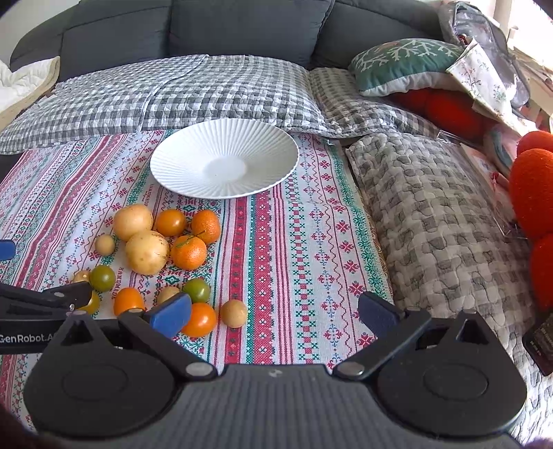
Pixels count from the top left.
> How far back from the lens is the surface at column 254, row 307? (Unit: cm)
24.5 cm
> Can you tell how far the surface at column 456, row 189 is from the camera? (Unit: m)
0.294 m
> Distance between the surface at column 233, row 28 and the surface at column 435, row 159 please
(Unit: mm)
794 mm
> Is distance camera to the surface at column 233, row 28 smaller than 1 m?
yep
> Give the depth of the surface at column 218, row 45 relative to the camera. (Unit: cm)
71.6 cm
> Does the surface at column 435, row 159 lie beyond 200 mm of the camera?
yep
